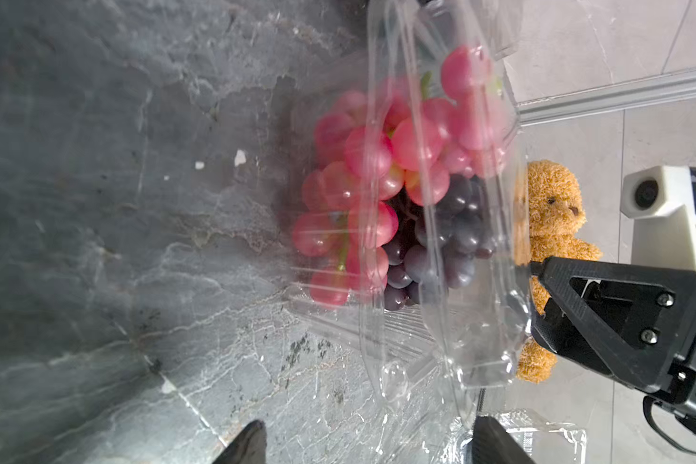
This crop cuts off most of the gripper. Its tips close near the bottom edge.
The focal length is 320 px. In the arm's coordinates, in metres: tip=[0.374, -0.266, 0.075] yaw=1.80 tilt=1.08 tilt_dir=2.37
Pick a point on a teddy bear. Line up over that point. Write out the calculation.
Teddy bear: pixel (549, 224)
Going straight down, the gripper lands at: (247, 401)
Error right in the image ~ 0.433 m
Error up in the image ~ 0.110 m
Image right, in the arm's axes = (cos(yaw), sin(yaw)) = (cos(1.80), sin(1.80)) = (-0.227, 0.974)
Image up, in the arm's axes = (-sin(yaw), cos(yaw)) = (-0.974, -0.227)
Move = error right * image right + error up * image up = 0.433 * (-0.227, 0.974) + 0.110 * (-0.974, -0.227) = (-0.205, 0.397) m
Target = tip + move = (0.374, -0.266) + (-0.205, 0.397) = (0.169, 0.131) m
Distance to move = sqrt((-0.205)**2 + 0.397**2) = 0.447 m
Lined up before moving (within 0.02 m)? 0.447 >= 0.02, so no
